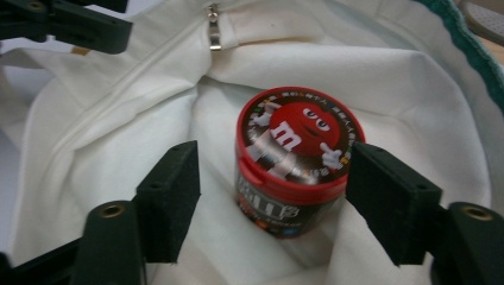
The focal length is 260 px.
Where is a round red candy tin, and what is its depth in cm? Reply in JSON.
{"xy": [300, 130], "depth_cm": 12.4}
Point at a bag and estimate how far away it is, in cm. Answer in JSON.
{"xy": [389, 54], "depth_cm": 16.4}
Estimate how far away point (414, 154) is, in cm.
15.7
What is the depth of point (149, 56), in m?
0.20
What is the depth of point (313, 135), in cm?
12.2
